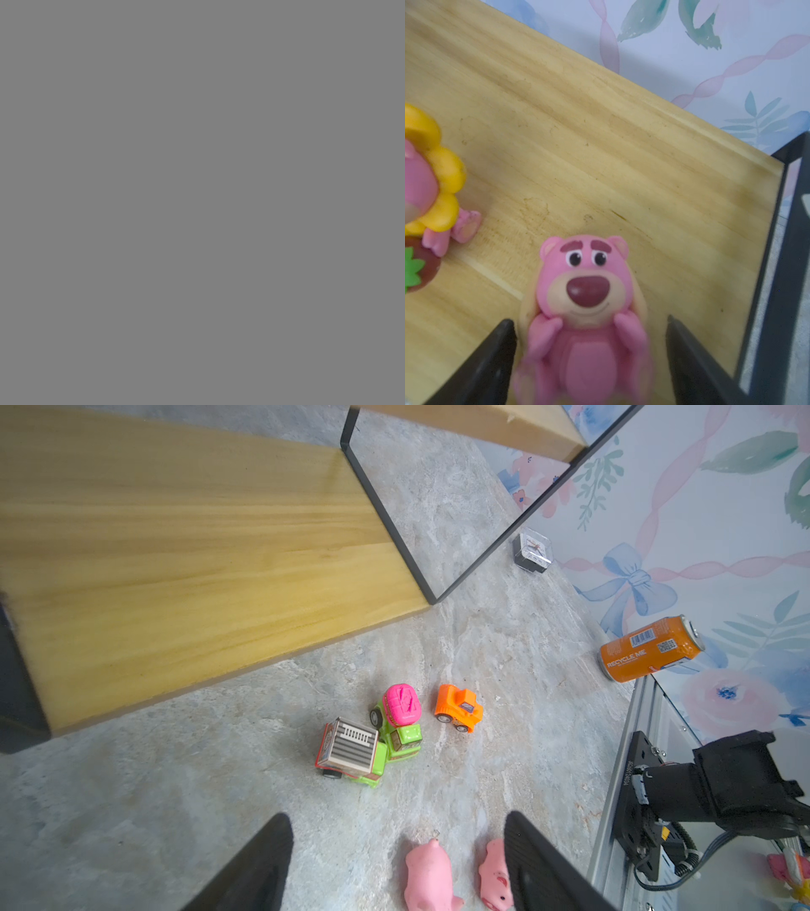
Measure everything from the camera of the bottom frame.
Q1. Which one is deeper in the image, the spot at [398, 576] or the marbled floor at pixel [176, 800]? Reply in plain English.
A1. Of the marbled floor at pixel [176, 800] and the spot at [398, 576], the camera is farther from the spot at [398, 576].

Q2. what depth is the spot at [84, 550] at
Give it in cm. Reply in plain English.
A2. The spot at [84, 550] lies at roughly 16.4 centimeters from the camera.

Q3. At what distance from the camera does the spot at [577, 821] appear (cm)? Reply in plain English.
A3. The camera sees the spot at [577, 821] at a depth of 31.0 centimeters.

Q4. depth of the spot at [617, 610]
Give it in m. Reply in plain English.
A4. From the lens, the spot at [617, 610] is about 0.581 meters away.

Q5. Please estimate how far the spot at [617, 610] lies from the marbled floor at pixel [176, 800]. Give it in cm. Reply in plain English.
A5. Taking depth into account, the spot at [617, 610] and the marbled floor at pixel [176, 800] are 73.1 centimeters apart.

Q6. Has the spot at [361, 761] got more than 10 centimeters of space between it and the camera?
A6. yes

